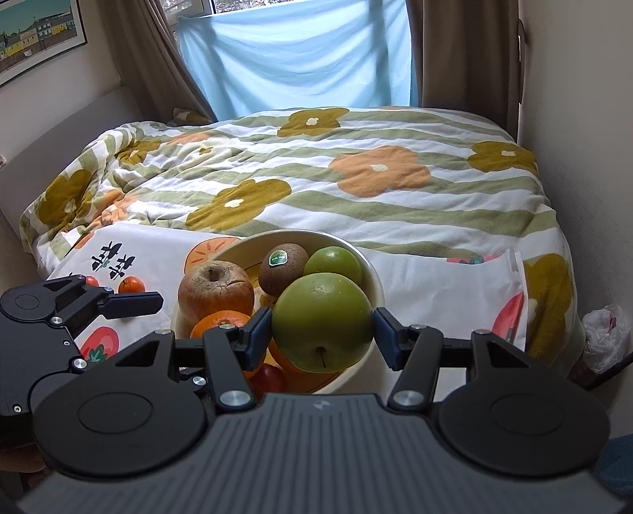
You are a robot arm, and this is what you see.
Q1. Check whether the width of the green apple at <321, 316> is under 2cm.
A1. No

